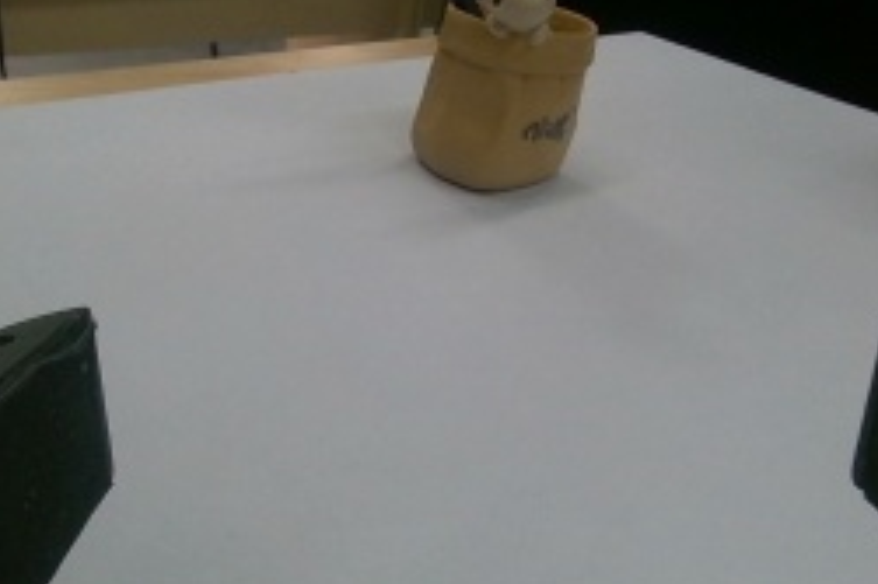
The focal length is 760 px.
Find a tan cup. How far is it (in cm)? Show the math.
Location: (501, 92)
Edges: (478, 187), (516, 38)
Size in the image = √((516 - 478)² + (187 - 38)²) = 154 px
Real size ≈ 7.0 cm
Depth = focal length · real size / size in the image = 760 · 7.0 / 154 = 34.5 cm
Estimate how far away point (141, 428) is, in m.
0.22
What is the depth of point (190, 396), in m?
0.23
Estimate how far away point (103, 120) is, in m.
0.39
